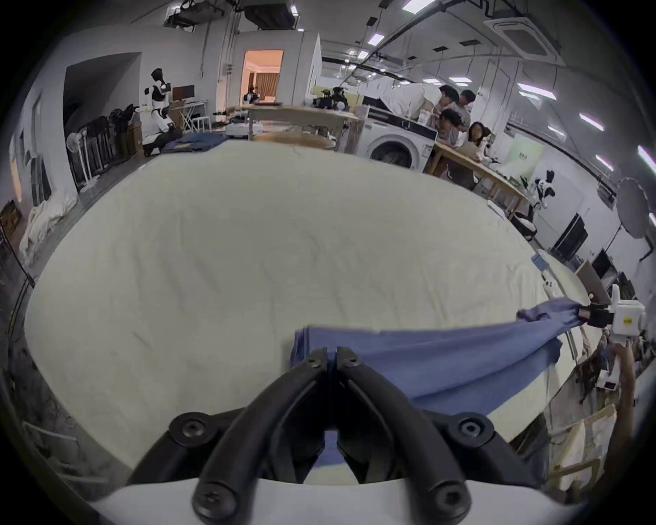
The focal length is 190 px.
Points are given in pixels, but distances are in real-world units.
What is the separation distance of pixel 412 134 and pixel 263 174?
124.5 cm

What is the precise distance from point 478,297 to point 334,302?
315mm

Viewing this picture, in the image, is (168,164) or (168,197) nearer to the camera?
(168,197)

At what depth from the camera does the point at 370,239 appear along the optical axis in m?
0.378

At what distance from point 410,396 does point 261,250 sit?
0.280 meters

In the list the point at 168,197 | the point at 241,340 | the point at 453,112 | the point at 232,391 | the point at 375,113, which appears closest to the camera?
the point at 232,391

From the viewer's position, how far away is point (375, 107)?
103.9cm

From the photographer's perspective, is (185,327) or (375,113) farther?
(375,113)

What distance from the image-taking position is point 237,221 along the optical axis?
336 millimetres

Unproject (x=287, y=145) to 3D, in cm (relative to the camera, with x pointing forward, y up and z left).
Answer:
(80.9, 56.1, 19.6)

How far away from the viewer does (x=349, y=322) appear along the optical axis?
9.59 inches

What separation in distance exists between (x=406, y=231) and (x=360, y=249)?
157 mm

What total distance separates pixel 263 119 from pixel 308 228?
136.8 cm

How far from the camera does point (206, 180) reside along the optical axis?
0.429 meters

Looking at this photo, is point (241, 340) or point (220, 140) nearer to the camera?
point (241, 340)

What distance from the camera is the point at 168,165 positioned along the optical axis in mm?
483

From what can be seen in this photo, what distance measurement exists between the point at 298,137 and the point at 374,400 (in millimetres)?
1909

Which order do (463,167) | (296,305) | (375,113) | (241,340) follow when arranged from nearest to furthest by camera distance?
(241,340) → (296,305) → (375,113) → (463,167)

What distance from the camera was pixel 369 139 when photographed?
1209mm

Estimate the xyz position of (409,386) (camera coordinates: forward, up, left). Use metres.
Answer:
(0.144, -0.112, -0.074)

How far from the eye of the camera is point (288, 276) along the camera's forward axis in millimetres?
276

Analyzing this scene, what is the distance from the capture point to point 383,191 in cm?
57.7

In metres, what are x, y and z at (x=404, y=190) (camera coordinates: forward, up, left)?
(0.637, 0.261, -0.276)
